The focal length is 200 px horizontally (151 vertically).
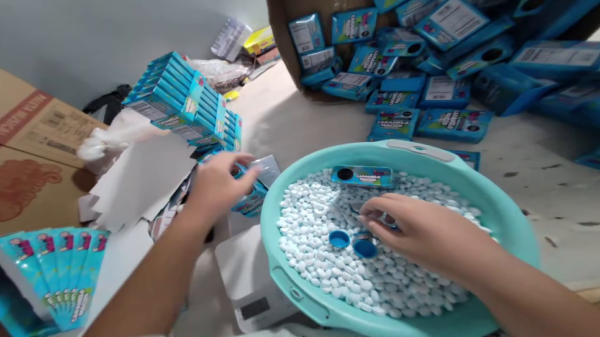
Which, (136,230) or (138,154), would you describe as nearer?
(136,230)

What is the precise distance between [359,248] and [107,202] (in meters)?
0.589

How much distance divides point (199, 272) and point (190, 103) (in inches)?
18.84

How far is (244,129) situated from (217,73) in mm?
320

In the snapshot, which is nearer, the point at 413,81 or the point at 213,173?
the point at 213,173

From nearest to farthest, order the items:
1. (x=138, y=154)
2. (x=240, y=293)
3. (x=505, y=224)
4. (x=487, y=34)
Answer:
(x=505, y=224) → (x=240, y=293) → (x=487, y=34) → (x=138, y=154)

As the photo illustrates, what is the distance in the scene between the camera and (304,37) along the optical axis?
0.486m

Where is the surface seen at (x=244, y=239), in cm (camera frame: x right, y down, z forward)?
(-11.1, 18.3, 39.0)

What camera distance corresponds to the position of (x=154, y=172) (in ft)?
1.538

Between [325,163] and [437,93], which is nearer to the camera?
[325,163]

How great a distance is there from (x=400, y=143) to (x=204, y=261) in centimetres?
49.3

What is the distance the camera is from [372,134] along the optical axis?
0.436 m

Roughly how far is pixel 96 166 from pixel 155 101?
416mm

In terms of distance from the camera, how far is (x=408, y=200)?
247 millimetres

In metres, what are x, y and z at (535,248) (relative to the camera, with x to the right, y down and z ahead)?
(0.228, 0.102, 0.231)

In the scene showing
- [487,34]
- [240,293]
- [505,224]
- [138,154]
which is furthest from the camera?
[138,154]

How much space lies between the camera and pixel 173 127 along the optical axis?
0.397 meters

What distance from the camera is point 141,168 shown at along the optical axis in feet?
1.551

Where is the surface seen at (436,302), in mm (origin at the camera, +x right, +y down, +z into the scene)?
(140, 185, 239)

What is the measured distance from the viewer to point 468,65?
396 mm

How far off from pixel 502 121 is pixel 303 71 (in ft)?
1.533

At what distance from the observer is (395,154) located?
1.099 feet

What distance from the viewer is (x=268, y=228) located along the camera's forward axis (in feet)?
1.046
